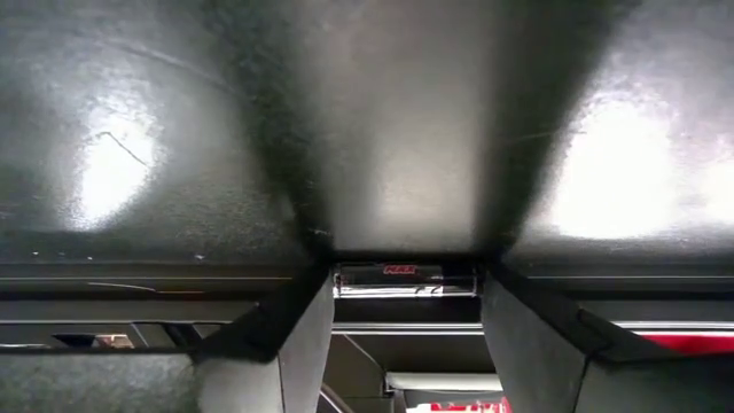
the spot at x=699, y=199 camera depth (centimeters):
7.3
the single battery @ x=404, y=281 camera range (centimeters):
9.9
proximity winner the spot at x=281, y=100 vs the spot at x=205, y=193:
spot at x=281, y=100
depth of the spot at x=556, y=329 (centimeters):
6.4
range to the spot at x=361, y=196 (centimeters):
7.5
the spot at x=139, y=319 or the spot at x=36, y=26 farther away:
spot at x=139, y=319
